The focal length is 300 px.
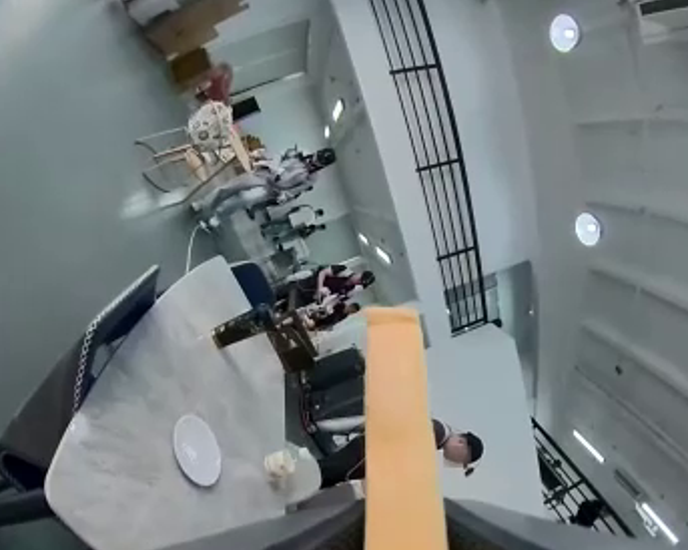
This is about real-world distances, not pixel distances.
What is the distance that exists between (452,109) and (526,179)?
175.1 centimetres

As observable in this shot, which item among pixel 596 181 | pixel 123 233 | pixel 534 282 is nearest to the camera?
pixel 123 233

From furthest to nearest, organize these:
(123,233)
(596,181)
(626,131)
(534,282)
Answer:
(534,282), (596,181), (626,131), (123,233)

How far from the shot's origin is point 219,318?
3.231ft

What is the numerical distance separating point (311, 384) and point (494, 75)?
542.5 cm

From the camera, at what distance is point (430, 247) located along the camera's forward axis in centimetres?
482.7

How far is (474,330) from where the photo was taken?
190.42 inches

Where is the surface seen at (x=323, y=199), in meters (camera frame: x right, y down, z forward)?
(-0.463, -1.703, 7.065)

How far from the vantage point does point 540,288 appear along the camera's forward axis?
16.443 ft

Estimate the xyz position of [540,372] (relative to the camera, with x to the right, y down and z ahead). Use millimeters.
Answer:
(4276, 1979, 5491)

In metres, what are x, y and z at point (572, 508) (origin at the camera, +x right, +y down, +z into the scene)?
(3.322, 3.306, 2.773)

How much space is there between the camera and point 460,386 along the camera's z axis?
12.489 ft

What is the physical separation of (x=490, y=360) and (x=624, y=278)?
2797mm

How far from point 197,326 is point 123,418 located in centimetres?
41.5

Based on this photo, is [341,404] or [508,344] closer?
[341,404]

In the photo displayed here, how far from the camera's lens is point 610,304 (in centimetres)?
422.5

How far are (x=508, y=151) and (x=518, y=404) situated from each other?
401.0 centimetres

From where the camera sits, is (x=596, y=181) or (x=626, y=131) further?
(x=596, y=181)

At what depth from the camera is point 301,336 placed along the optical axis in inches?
107.14

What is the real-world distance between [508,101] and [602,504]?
6.38m

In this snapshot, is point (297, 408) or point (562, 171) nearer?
point (297, 408)

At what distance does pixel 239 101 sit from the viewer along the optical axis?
20.333 ft

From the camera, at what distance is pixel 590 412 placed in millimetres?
4849
